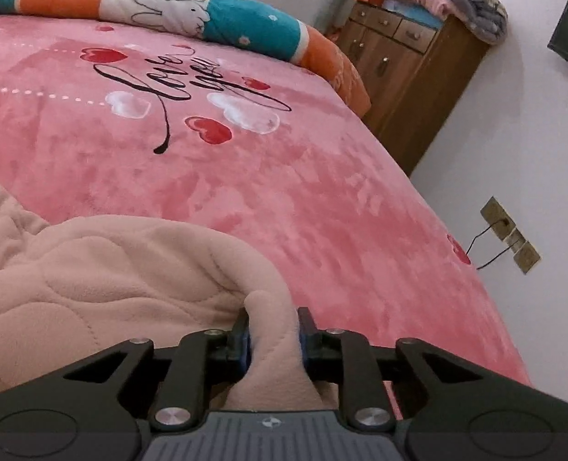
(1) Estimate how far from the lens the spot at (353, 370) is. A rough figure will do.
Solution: 7 cm
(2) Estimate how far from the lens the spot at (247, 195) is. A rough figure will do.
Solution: 28 cm
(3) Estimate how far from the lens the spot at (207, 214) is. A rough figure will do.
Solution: 25 cm
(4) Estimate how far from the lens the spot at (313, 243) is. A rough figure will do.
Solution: 27 cm
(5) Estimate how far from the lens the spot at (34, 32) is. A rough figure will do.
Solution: 42 cm
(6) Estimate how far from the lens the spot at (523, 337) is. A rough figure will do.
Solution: 91 cm
